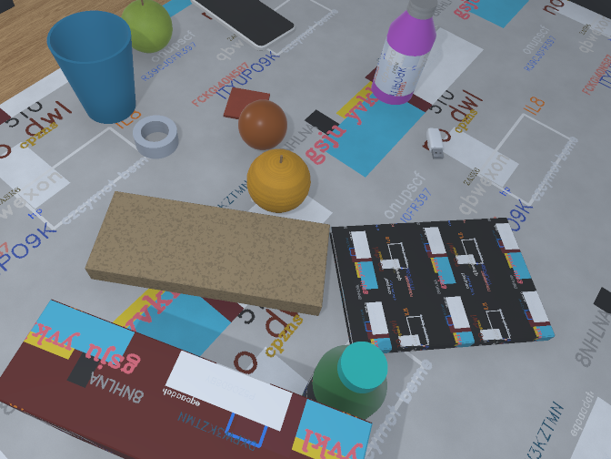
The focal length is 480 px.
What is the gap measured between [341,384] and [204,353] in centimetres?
16.5

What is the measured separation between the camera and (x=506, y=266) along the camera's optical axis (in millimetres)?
507

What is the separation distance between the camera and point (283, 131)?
21.10 inches

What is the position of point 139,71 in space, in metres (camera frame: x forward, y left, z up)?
(0.609, 0.217, 0.206)

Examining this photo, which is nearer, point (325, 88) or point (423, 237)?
point (423, 237)

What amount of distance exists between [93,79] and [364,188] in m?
0.32

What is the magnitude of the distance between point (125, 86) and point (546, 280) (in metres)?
0.50

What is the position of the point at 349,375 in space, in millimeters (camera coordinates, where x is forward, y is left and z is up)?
(303, -27, -91)

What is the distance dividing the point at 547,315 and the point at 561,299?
27 mm

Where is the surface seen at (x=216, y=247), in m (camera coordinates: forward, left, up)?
(0.463, 0.087, -0.017)

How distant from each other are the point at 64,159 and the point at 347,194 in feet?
1.07

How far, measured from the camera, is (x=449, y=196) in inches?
22.10

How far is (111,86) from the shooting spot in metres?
0.51

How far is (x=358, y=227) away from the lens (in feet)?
1.67

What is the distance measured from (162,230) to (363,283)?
0.674 ft

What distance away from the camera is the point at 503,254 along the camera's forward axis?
0.51m

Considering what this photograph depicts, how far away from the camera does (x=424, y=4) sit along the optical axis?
0.53 meters

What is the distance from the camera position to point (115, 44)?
0.54 meters

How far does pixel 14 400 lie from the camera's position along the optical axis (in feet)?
0.81
